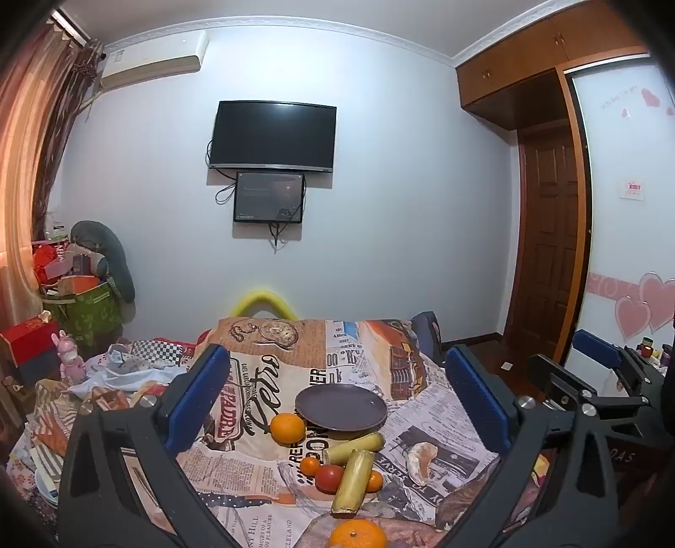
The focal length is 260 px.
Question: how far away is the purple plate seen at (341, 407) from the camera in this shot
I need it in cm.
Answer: 50.4 centimetres

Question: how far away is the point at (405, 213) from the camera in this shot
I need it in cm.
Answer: 167.2 centimetres

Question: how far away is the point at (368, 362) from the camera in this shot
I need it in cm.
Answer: 69.6 centimetres

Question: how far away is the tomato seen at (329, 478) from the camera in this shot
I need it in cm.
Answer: 28.6 centimetres

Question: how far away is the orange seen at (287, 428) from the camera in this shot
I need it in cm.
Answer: 38.8 centimetres

